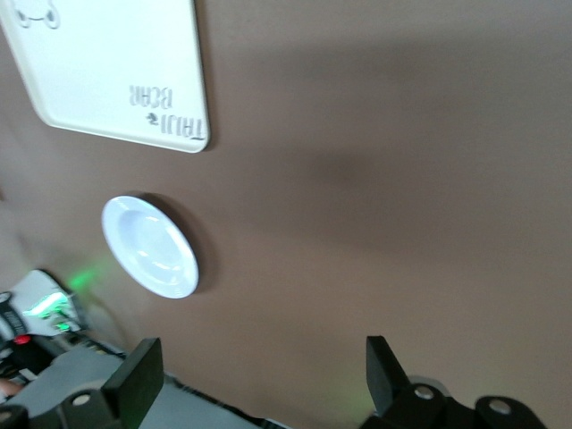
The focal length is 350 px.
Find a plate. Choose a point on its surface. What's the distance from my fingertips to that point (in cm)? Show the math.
Where the fingertips would meet: at (265, 341), depth ≈ 16.4 cm
Plate: at (152, 249), depth ≈ 66.0 cm
Forward = object depth − fingertip depth = 66.0 − 16.4 = 49.6 cm
Right of the fingertips ≈ -24.9 cm
Down from the fingertips ≈ 0.5 cm
Straight-line distance = √(forward² + right² + down²) = √(49.6² + (-24.9)² + 0.5²) = 55.5 cm
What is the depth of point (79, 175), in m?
0.674
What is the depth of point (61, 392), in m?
1.223
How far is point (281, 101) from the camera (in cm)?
40.7
